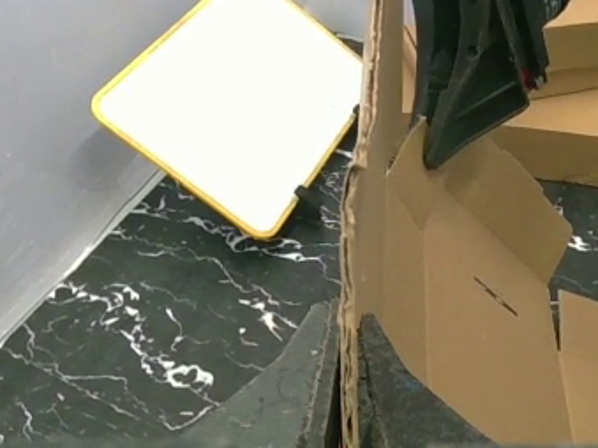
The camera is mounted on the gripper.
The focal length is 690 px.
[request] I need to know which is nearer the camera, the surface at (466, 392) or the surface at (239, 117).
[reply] The surface at (466, 392).
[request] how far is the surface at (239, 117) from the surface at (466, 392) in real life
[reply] Straight line: 16.2 inches.
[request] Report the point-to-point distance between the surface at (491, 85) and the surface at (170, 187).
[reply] Just about 17.1 inches.
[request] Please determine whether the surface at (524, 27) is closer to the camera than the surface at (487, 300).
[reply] yes
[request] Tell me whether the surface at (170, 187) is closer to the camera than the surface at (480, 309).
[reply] no
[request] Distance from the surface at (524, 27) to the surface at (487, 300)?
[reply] Roughly 7.5 inches.
